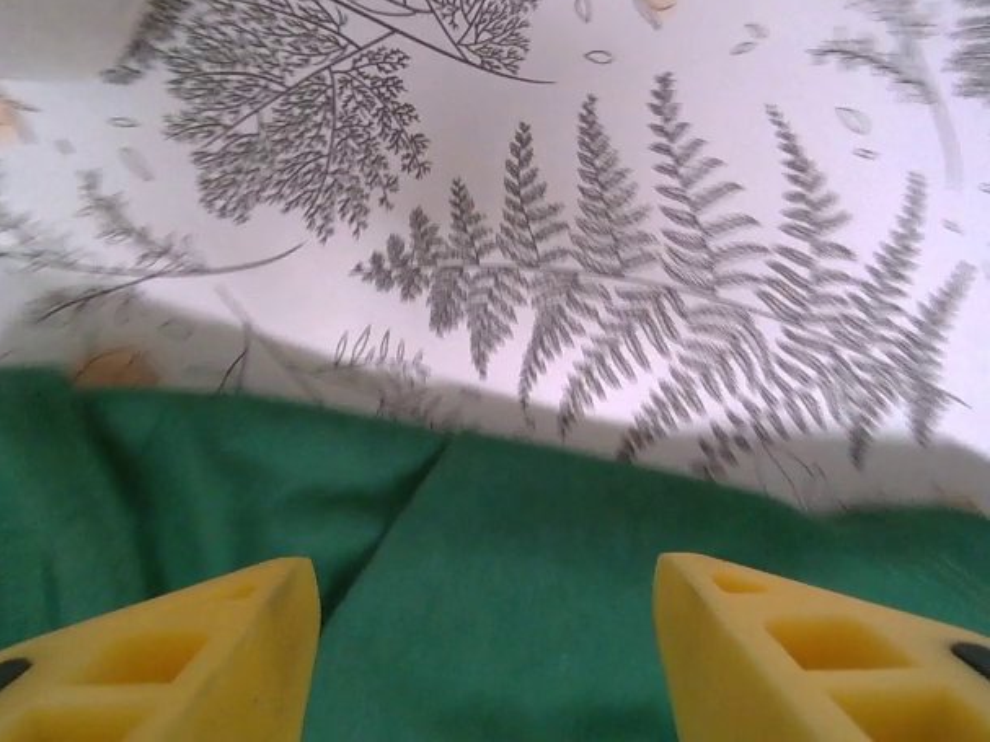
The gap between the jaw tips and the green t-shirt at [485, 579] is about 2.0 in.
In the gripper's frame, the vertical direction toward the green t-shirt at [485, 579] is down.
